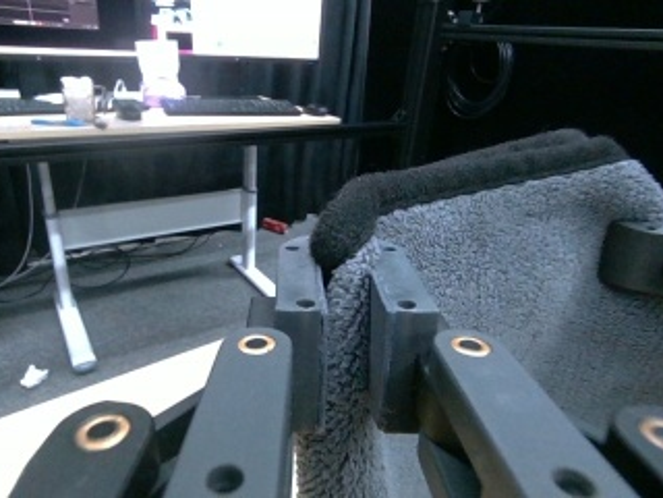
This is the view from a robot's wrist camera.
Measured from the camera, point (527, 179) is 14.0 cm away.
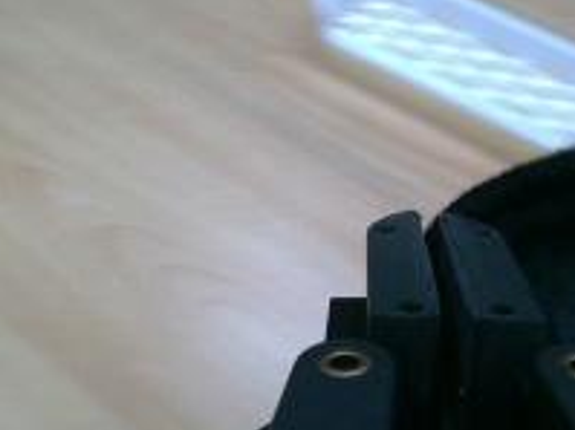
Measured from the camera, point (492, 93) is 28.1 cm away.
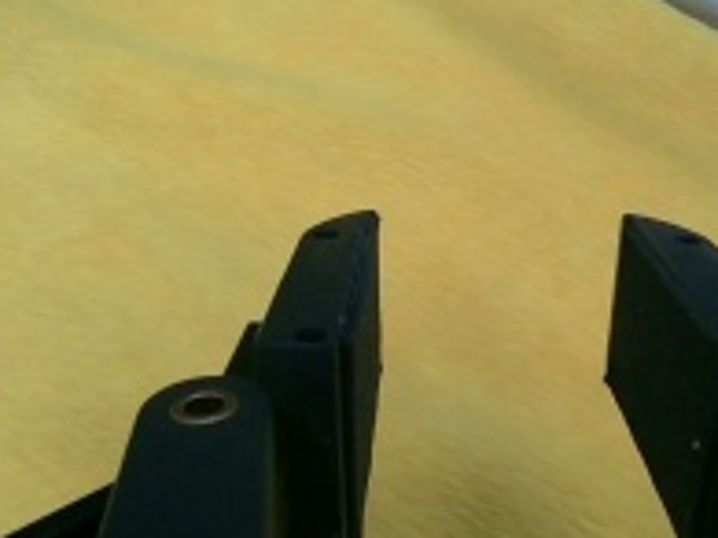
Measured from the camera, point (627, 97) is 22.1 cm away.
